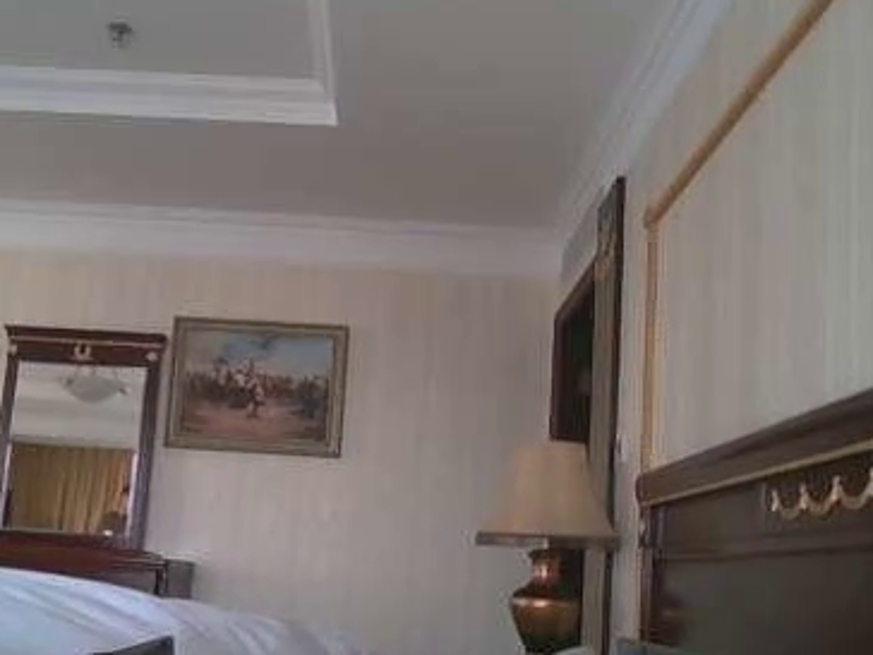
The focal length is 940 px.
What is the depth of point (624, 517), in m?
2.768
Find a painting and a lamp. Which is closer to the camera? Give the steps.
Painting: at (257, 387), depth ≈ 421.4 cm
Lamp: at (550, 512), depth ≈ 274.9 cm
Compare the depths: 274.9 < 421.4
Closer: lamp
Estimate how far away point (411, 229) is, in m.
4.289
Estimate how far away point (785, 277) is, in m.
1.750
